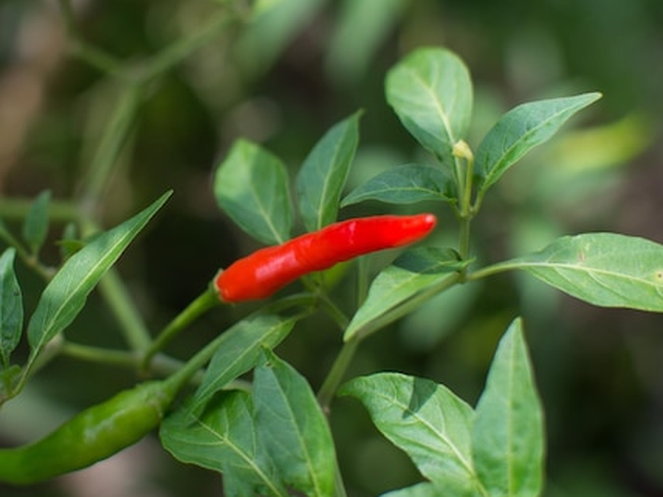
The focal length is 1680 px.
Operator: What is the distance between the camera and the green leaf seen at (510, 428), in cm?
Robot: 30.8 cm
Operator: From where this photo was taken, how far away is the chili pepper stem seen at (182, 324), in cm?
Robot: 36.5 cm
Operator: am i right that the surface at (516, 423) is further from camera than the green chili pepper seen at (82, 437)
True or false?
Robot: false
